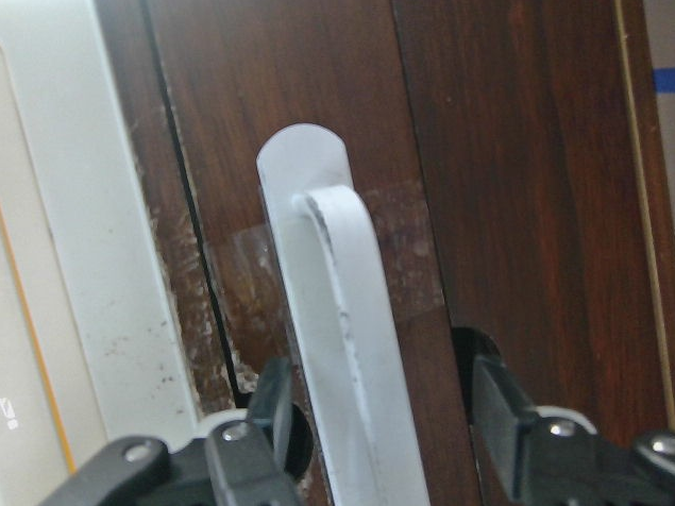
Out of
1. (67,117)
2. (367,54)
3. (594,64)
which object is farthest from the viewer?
(594,64)

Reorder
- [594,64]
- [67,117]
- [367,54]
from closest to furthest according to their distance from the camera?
1. [67,117]
2. [367,54]
3. [594,64]

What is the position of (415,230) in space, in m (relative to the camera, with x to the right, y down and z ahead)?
(0.028, -0.008, 0.179)

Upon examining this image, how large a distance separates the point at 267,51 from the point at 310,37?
0.051ft

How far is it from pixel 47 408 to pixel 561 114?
208 millimetres

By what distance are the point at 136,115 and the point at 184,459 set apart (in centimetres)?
10.0

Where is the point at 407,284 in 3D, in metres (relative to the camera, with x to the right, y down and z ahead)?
(0.025, 0.011, 0.179)

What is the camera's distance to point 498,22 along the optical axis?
0.185m

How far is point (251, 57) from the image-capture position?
159mm

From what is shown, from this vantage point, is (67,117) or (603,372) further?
(603,372)

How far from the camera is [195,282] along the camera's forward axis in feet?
0.514

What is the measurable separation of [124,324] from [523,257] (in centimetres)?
14.6

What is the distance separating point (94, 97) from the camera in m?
0.149

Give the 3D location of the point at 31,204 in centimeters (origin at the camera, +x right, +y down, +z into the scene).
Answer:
(-9.0, -1.4, 14.7)

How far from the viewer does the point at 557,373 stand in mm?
201

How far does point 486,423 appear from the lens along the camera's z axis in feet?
0.451

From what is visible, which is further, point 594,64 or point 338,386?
point 594,64

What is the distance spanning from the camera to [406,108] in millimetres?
176

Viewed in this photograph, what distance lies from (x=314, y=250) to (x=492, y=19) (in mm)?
111

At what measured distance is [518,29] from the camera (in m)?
0.188

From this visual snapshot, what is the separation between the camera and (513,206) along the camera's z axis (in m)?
0.191

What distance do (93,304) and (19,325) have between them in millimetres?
21

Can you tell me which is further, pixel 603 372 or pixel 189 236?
pixel 603 372
